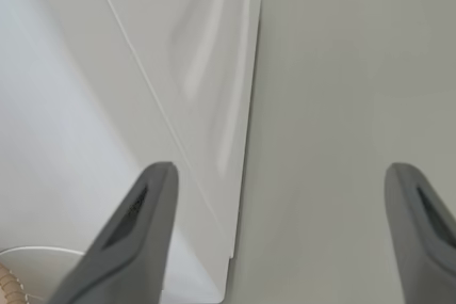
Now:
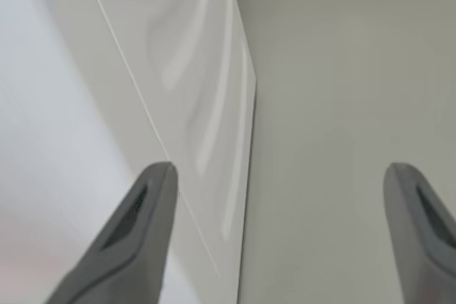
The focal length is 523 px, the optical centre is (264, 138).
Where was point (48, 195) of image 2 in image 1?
out of view
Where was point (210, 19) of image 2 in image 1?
out of view
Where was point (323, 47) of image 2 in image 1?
out of view
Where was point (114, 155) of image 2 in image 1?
[64, 59]
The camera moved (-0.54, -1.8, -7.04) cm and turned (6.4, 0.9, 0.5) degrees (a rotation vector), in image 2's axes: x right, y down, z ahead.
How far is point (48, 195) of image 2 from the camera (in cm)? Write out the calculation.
In image 1: out of view, so can't triangulate
Estimated depth ≈ 32.5 cm
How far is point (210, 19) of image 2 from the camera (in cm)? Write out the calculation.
In image 1: out of view, so can't triangulate
Estimated depth ≈ 54.8 cm
